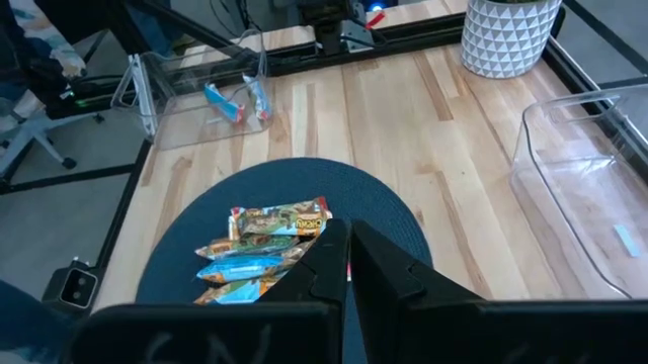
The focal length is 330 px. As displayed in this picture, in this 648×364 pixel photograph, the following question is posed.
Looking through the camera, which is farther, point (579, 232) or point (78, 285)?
point (78, 285)

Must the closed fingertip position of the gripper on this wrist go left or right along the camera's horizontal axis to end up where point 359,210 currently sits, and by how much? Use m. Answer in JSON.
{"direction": "right", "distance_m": 0.041}

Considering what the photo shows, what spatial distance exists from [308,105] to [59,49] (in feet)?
10.38

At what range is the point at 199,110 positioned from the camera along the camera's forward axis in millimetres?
541

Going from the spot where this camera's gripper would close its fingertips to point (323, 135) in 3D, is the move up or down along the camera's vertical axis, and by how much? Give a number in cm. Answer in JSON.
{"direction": "up", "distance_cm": 9.2}

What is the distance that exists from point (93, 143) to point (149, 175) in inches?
73.58

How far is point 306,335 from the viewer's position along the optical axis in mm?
34

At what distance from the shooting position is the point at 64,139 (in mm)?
2131

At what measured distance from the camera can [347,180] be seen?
0.48m

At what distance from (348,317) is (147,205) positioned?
368 mm

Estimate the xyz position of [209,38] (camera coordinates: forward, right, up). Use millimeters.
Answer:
(616, -212, 265)

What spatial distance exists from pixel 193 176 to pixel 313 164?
20.5 cm

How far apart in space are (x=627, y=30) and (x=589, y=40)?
200 millimetres

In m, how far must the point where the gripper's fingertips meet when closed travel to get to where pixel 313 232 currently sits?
0.31

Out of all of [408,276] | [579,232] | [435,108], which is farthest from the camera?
[435,108]

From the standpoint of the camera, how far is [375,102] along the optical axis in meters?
0.58

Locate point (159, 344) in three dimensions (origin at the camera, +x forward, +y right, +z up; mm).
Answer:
(34, -17, -17)

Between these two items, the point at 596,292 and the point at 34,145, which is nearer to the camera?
the point at 596,292

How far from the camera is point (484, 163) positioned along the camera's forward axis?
0.47 meters

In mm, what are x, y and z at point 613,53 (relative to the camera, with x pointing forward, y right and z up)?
(1735, 1546, 673)

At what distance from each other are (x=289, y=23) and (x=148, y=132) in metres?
1.90

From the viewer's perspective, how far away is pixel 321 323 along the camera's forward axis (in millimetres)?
34

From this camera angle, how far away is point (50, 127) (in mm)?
2052

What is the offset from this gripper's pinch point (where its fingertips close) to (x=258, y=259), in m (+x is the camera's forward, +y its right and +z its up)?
(0.283, -0.086, -0.076)

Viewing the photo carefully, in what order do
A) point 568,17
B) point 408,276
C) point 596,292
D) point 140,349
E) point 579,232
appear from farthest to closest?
point 568,17 > point 579,232 > point 596,292 > point 408,276 > point 140,349

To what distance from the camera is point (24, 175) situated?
77.55 inches

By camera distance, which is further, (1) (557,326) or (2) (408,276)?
(2) (408,276)
